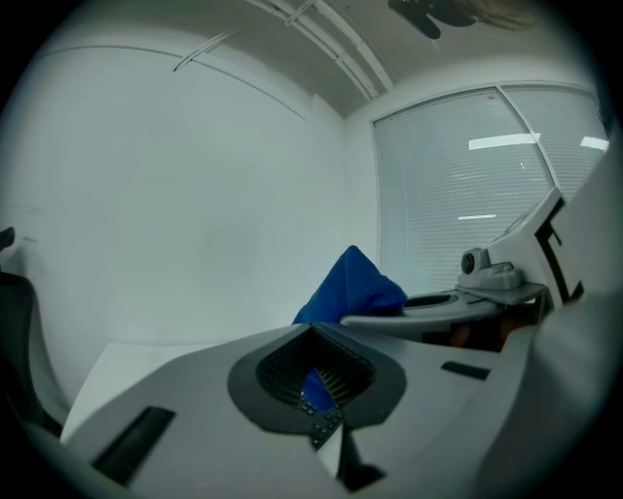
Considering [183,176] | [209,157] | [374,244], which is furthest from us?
[374,244]

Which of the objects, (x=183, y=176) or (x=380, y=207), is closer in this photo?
(x=183, y=176)

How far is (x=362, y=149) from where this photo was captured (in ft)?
3.43

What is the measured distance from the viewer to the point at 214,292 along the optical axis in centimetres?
50.5

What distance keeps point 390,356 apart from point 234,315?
2.151 ft

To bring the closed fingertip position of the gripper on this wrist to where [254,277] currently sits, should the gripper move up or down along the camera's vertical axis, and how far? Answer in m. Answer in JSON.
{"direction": "down", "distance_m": 0.073}

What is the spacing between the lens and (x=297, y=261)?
0.78 m

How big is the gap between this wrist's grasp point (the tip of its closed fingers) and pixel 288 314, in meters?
0.69

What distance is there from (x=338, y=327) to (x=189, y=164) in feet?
2.39

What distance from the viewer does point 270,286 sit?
26.35 inches

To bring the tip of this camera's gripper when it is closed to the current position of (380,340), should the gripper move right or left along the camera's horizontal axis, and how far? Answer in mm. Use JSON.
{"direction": "right", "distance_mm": 30}

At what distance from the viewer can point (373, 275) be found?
8.5 centimetres

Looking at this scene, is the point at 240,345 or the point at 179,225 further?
the point at 179,225

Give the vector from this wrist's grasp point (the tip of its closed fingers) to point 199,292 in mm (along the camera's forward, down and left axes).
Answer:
(357, 114, 437)

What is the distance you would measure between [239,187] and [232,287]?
0.44 metres

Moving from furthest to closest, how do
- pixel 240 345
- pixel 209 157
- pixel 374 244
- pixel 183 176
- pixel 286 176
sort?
pixel 374 244 → pixel 286 176 → pixel 209 157 → pixel 183 176 → pixel 240 345

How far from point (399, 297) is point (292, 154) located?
942 mm

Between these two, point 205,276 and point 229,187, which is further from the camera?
point 229,187

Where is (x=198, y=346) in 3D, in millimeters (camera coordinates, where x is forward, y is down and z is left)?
(418, 375, 436)

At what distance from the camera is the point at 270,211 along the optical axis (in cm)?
68.7

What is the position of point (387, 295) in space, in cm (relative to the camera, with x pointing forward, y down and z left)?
(7.7, 2.7, -4.3)

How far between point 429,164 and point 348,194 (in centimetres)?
60.6

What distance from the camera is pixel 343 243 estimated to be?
105.3 cm

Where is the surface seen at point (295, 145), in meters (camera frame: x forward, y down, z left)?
(0.805, -0.645, 0.103)

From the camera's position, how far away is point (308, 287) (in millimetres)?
820

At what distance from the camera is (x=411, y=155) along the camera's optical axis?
2.586 feet

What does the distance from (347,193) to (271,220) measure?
2.296 ft
